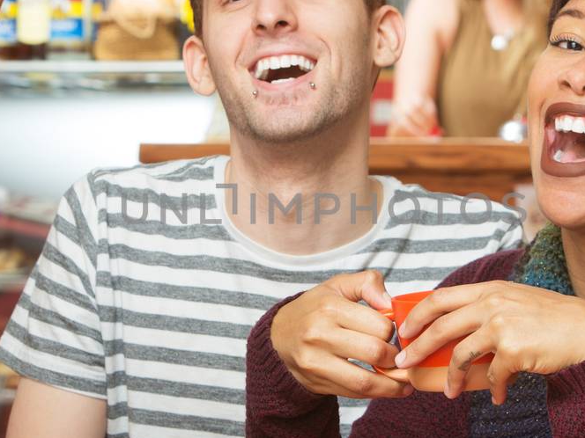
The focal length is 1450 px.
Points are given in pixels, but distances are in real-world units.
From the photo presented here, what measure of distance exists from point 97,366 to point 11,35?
1.97 meters

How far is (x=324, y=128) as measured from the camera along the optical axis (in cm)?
200

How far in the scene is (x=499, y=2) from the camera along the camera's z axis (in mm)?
4501

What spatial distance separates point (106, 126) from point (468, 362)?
9.41 feet

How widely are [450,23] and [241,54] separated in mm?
2553

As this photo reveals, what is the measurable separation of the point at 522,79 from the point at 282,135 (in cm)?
241

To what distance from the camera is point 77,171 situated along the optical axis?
4074 mm

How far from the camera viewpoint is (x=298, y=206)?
6.62ft

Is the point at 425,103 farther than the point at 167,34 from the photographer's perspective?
Yes

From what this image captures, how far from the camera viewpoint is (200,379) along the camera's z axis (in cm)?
196

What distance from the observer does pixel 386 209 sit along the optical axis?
209 centimetres

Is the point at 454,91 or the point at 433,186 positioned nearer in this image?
the point at 433,186

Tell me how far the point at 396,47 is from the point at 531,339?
996mm

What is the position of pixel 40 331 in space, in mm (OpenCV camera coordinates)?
(-340, 152, 1969)

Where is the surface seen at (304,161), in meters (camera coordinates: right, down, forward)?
(0.02, -0.08, 2.01)

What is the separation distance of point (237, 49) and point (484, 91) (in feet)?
8.01

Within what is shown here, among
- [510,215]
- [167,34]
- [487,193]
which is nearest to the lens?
[510,215]

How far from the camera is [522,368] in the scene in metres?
1.27

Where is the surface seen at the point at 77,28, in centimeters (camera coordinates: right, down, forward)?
(-55, -49, 372)

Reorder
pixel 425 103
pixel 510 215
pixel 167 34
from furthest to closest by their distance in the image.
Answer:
pixel 425 103 → pixel 167 34 → pixel 510 215

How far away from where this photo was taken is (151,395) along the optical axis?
1.95 meters

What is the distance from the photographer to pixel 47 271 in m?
2.01
